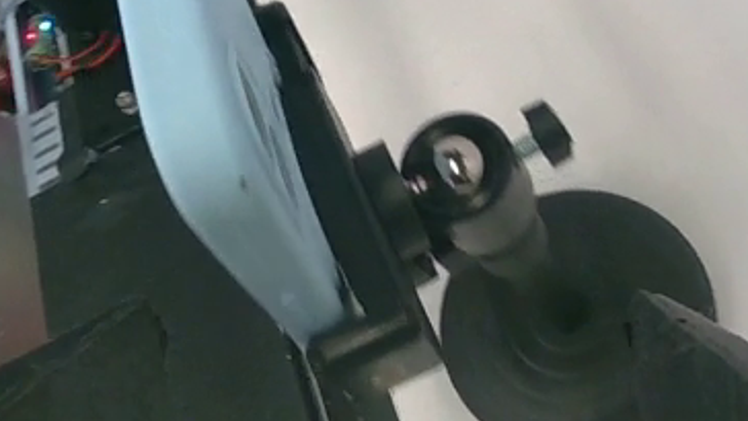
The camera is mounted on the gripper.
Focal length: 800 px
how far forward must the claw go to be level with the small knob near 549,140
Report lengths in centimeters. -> 5.5
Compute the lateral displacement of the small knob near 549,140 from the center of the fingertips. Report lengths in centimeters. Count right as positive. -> +3.6
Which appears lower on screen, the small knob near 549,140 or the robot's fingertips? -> the robot's fingertips
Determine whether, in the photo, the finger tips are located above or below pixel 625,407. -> above
